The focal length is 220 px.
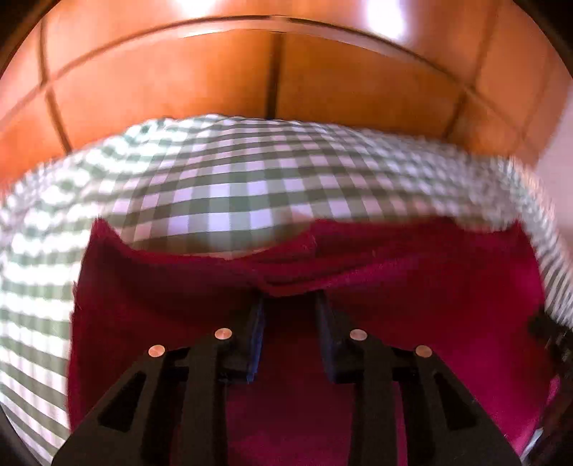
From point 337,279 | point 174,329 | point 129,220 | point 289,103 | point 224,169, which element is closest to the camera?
point 174,329

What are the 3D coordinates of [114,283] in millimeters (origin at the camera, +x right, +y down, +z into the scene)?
(-108, 26, 107)

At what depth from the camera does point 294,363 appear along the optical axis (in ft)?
0.342

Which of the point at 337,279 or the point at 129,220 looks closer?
the point at 337,279

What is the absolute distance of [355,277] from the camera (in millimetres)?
129

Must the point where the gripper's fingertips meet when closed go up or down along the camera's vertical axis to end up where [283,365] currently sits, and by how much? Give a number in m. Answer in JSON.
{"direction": "down", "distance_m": 0.030}

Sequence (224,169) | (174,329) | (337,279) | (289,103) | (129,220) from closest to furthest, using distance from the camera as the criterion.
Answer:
(174,329)
(337,279)
(129,220)
(224,169)
(289,103)

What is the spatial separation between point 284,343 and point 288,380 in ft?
0.069

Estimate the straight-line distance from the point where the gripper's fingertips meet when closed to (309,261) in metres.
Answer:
0.029

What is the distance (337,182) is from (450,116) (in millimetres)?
397

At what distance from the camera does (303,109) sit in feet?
0.967

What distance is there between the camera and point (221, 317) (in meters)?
0.110

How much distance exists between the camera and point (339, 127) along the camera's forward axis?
32.0cm

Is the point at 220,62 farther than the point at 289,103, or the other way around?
the point at 289,103

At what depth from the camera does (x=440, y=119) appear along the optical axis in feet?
1.074

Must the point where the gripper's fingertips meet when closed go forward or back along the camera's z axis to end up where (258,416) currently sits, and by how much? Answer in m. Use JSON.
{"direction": "back", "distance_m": 0.045}

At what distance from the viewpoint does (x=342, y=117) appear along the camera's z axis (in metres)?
0.315

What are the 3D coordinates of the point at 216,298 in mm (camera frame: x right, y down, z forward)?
(-38, 31, 116)

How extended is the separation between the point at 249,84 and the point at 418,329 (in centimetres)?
33.6

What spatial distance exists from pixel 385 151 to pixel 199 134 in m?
0.255

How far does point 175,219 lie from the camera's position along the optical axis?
0.528ft

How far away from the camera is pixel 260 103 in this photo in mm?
275

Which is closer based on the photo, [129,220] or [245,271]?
[245,271]

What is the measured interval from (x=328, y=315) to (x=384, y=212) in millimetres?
135

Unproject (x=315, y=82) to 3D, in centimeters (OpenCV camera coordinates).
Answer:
(4.5, -23.5, 25.9)

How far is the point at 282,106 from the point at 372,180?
0.182 metres

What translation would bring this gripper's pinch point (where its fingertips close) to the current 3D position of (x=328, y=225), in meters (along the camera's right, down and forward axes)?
(0.033, -0.047, 0.033)
